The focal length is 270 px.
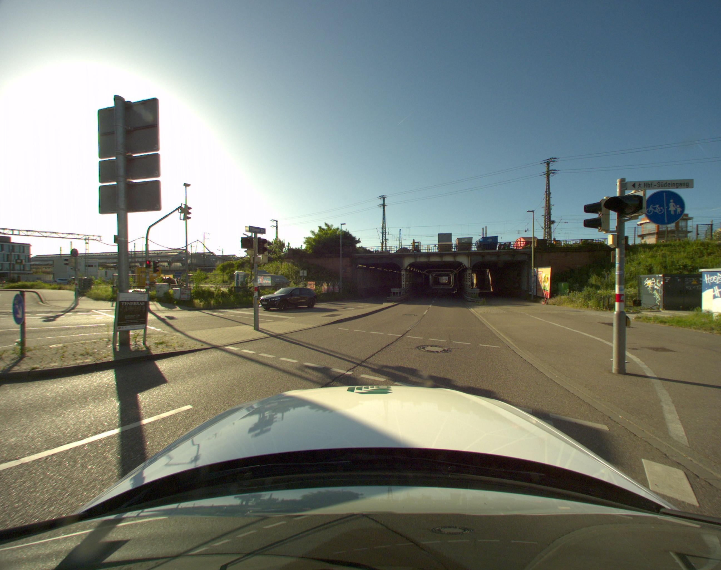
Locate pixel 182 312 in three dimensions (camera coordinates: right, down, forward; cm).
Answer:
(-1108, 178, 1636)

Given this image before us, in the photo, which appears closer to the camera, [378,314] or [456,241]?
[378,314]

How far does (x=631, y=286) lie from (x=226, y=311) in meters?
30.4

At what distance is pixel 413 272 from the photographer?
43.6 meters

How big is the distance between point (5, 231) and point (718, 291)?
44271mm

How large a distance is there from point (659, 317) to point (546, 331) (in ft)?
21.8

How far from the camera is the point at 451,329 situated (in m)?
9.80

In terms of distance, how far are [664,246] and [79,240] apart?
5506cm

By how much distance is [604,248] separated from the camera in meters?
27.2

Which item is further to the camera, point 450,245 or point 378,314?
point 450,245

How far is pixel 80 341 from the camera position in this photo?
7330 millimetres

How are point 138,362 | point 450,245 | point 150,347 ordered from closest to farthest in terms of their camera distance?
point 138,362
point 150,347
point 450,245

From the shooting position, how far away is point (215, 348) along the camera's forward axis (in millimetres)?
6608

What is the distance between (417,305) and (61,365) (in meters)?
20.5

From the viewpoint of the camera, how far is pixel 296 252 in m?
37.6

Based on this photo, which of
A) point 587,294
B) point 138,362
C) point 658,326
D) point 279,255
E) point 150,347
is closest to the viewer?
point 138,362

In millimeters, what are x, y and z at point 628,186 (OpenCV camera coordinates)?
(4577, -1655, 4695)

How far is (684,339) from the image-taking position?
691 centimetres

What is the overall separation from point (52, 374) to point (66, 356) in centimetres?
101

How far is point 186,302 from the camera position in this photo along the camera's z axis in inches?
766

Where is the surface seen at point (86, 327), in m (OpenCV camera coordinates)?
(-10.32, 1.60, 9.98)

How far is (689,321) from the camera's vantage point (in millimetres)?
9350
